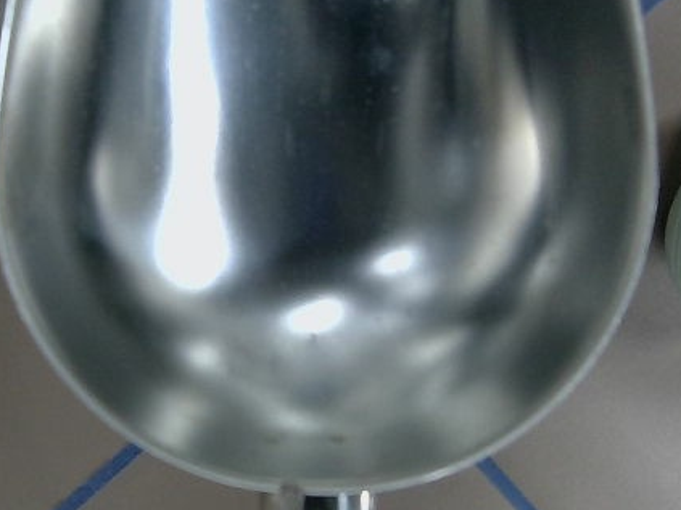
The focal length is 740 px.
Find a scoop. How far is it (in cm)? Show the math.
Position in the image: (326, 184)
Opposite edges: (18, 304), (623, 304)
Size in pixels = 623 − 18 = 605 px
True size ≈ 11.6 cm
Distance from the camera = focal length × true size ÷ size in pixels = 740 × 11.6 ÷ 605 = 14.2 cm
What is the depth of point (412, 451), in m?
0.130
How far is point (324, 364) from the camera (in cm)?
13.8
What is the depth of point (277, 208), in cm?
14.3
